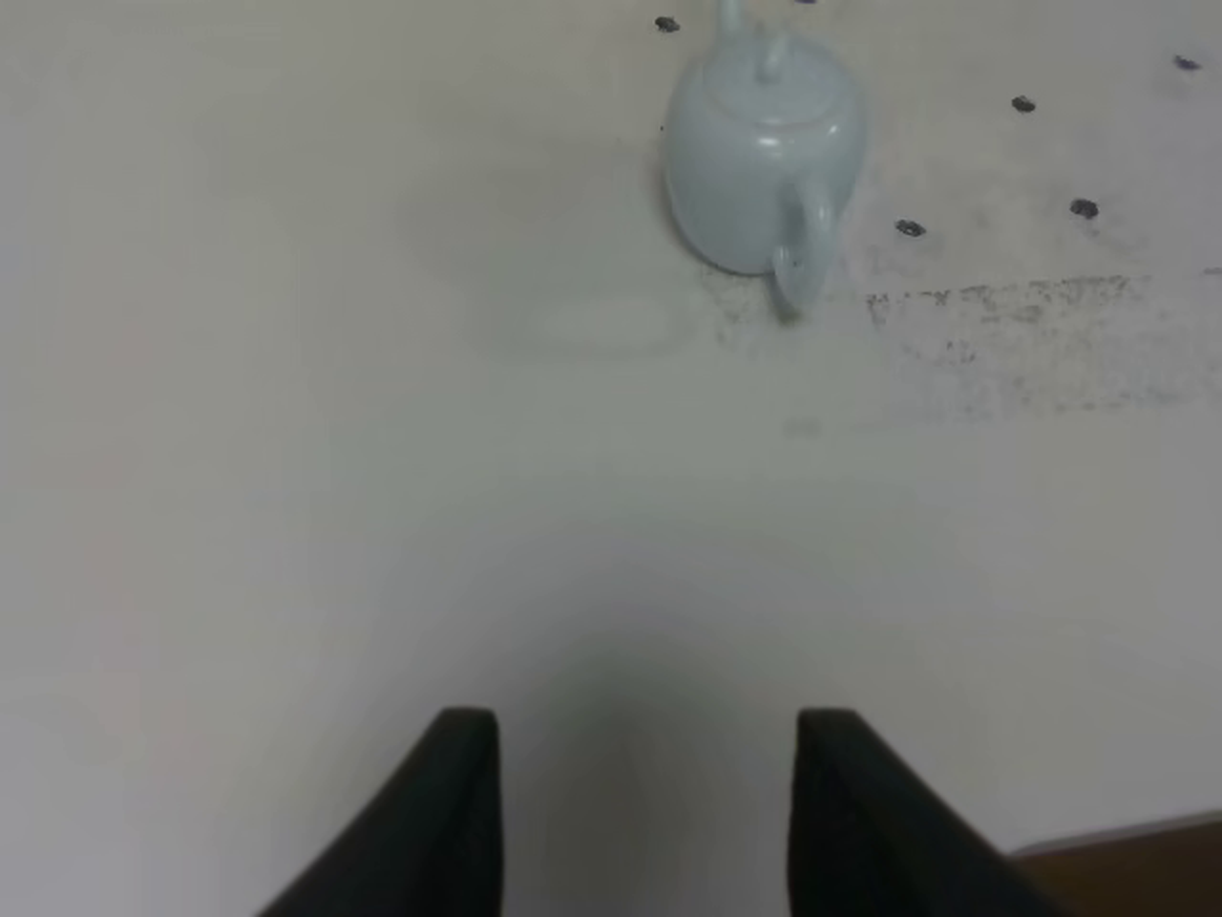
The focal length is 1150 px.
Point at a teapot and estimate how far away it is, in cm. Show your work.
Pixel: (766, 119)
Opposite edges: (712, 262), (818, 45)
Span in pixels = sqrt((818 - 712)**2 + (262 - 45)**2) = 242 px
Actual span ~ 8.2 cm
Distance from the camera = focal length * actual span / span in pixels = 1150 * 8.2 / 242 = 39.0 cm
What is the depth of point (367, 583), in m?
0.367
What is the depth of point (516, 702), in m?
0.347
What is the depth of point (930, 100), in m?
0.486
